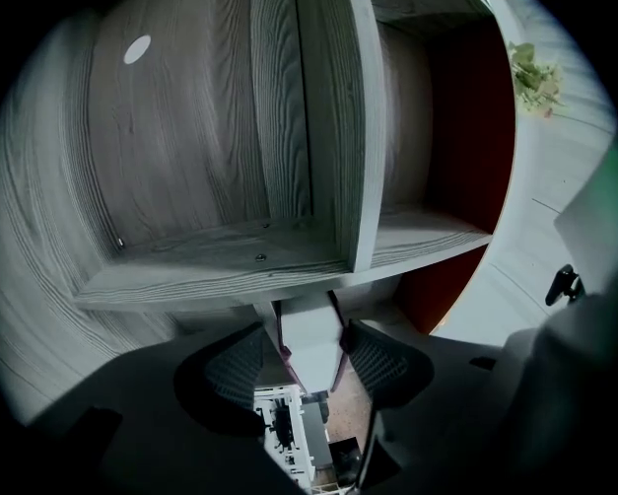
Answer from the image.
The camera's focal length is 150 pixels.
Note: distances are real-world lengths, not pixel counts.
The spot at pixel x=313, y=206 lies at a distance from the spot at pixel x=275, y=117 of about 0.11 m.
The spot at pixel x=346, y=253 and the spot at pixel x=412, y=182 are 0.21 m apart.
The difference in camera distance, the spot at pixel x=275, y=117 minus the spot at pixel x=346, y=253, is 0.03 m.
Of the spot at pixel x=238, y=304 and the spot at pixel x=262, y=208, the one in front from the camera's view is the spot at pixel x=238, y=304.
